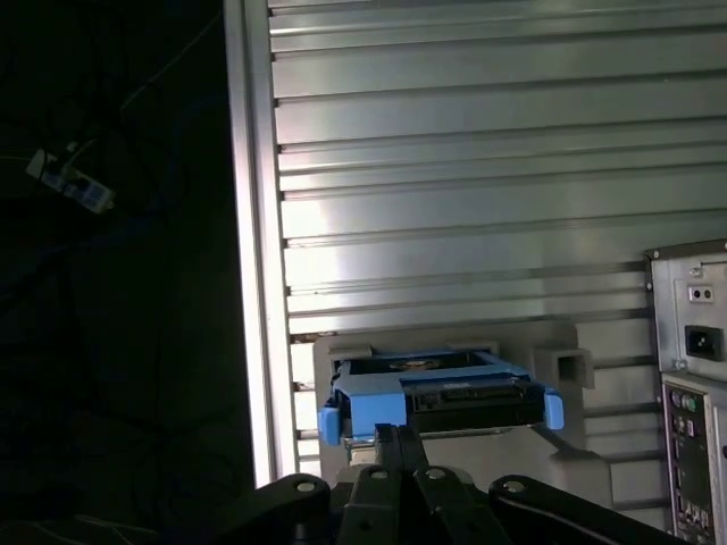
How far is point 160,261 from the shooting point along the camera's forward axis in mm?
1203

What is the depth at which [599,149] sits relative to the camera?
380mm

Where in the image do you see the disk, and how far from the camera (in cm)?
(437,393), 21.9 cm

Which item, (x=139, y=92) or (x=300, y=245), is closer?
(x=300, y=245)

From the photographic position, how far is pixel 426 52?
382 millimetres

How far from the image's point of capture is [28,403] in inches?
46.34

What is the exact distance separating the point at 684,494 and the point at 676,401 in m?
0.071

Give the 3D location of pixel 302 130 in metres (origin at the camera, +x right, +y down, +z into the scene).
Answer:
(-0.051, -0.126, 0.379)

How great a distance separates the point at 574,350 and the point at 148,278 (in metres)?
1.138

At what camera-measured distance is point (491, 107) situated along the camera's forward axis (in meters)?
0.381

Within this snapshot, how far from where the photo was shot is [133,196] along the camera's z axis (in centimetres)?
120.9

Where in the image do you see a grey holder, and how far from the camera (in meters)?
[569, 366], 0.349 meters

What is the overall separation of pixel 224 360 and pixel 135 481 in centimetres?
40.1

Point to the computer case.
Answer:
[693, 342]

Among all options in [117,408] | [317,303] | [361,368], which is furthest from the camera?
[117,408]

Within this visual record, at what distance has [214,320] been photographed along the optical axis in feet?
3.930

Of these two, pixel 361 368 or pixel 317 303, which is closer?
pixel 361 368

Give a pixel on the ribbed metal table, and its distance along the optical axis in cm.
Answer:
[454, 172], 37.9 cm

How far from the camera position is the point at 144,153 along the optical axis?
47.89 inches

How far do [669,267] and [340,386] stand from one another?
297 millimetres

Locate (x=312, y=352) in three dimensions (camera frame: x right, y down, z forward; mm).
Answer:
(-41, 60, 367)
